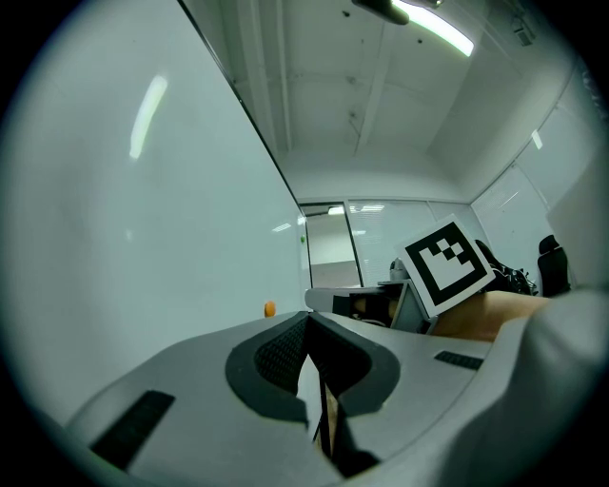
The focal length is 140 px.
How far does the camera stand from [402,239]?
1427mm

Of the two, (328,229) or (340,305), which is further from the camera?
(328,229)

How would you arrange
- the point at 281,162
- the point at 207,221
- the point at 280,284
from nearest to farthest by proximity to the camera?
the point at 207,221 < the point at 280,284 < the point at 281,162

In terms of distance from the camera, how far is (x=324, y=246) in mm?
3342

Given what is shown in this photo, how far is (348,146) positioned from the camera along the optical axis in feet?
6.770

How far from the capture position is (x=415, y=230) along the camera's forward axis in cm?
147.2

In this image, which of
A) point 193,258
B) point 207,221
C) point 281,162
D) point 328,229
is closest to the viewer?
point 193,258

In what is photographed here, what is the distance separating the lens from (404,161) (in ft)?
6.559

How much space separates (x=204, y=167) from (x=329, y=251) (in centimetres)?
324.5

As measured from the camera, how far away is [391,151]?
2.073 metres

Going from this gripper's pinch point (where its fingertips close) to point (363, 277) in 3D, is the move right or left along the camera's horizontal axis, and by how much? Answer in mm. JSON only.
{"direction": "right", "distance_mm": 532}

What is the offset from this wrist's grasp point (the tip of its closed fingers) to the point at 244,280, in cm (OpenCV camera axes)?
(-10.0, 0.3, 8.8)

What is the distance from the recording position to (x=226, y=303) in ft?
0.508

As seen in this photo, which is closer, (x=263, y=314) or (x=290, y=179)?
(x=263, y=314)

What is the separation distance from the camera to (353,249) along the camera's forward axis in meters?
1.397

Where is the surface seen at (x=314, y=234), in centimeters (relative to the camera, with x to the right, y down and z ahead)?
(19.4, -17.6, 344.9)

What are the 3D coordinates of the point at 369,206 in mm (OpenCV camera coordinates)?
(741, -410, 1581)

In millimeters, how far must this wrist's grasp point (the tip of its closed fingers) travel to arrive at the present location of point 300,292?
349

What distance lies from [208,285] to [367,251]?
1.436 m

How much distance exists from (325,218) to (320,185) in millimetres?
1918

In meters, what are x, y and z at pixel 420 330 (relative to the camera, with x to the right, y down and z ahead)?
(0.083, 0.065, 0.079)

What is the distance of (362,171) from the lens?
1.836 metres

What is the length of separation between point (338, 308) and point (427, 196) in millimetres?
2500

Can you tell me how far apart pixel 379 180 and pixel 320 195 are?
915mm

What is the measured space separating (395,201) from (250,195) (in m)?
1.899

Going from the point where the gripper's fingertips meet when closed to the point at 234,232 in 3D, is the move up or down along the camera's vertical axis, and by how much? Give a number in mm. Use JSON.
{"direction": "up", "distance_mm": 67}

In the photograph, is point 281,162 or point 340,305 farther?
point 281,162
